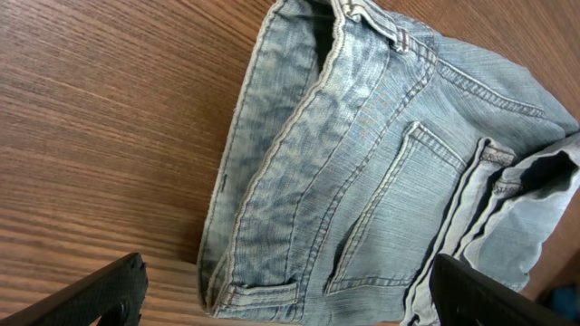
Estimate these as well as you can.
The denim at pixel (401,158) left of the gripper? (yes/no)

no

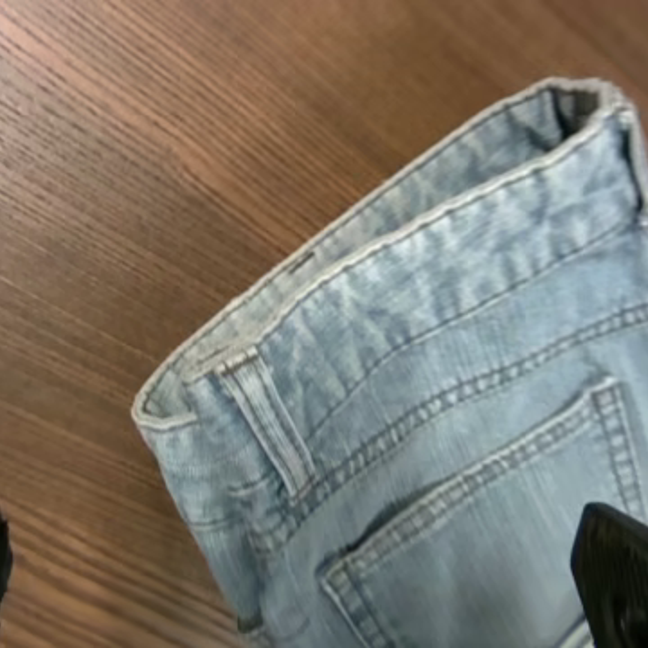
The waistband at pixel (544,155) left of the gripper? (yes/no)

no

